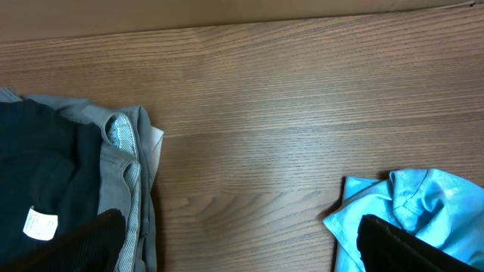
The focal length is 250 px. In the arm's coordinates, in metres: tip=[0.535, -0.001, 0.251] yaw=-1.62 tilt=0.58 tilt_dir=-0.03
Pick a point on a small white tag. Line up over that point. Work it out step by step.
Small white tag: pixel (41, 223)
Spot straight below the gripper: (243, 183)
Gap right in the picture ≈ -0.208 m
Gap up in the picture ≈ -0.037 m
Picture right, in the arm's axes = (cos(yaw), sin(yaw)) = (cos(-1.62), sin(-1.62)) = (-0.049, -0.999)
Picture up, in the arm's axes = (-sin(yaw), cos(yaw)) = (0.999, -0.049)
Move = gap right × picture right + gap up × picture up = -0.208 × (-0.049, -0.999) + (-0.037) × (0.999, -0.049) = (-0.027, 0.210) m
Target = tip + move = (0.535, -0.001) + (-0.027, 0.210) = (0.508, 0.209) m
Distance to move = √((-0.027)² + 0.210²) = 0.212 m
Already lined up (within 0.02 m)? 0.212 ≥ 0.02, so no
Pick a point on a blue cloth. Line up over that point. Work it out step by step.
Blue cloth: pixel (429, 201)
Spot straight below the gripper: (243, 183)
Gap right in the picture ≈ 0.239 m
Gap up in the picture ≈ -0.018 m
Picture right, in the arm's axes = (cos(yaw), sin(yaw)) = (cos(-1.62), sin(-1.62)) = (-0.049, -0.999)
Picture up, in the arm's axes = (-sin(yaw), cos(yaw)) = (0.999, -0.049)
Move = gap right × picture right + gap up × picture up = 0.239 × (-0.049, -0.999) + (-0.018) × (0.999, -0.049) = (-0.030, -0.238) m
Target = tip + move = (0.535, -0.001) + (-0.030, -0.238) = (0.505, -0.239) m
Distance to move = √((-0.030)² + (-0.238)²) = 0.240 m
Already lined up (within 0.02 m)? 0.240 ≥ 0.02, so no
